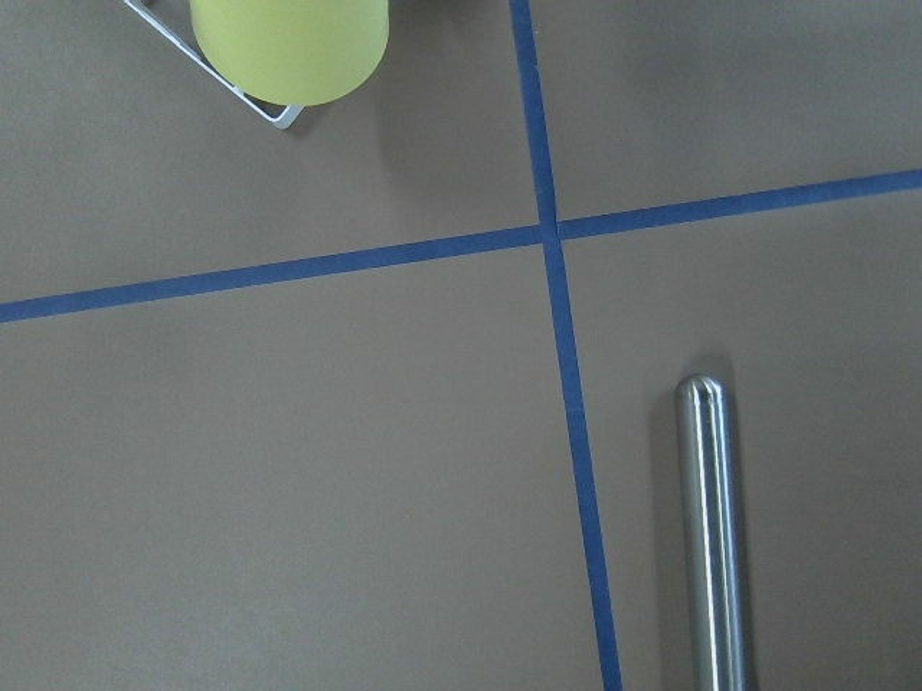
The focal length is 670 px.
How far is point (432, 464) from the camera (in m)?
0.355
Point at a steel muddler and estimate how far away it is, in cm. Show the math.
Position in the image: (710, 533)
Edge pixels: (687, 535), (737, 532)
Size in the image = √((737 - 687)² + (535 - 532)²) = 50 px
Physical size ≈ 2.7 cm
Depth = focal length · physical size / size in the image = 670 · 2.7 / 50 = 36.2 cm
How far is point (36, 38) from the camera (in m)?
0.345
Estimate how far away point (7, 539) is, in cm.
36.1
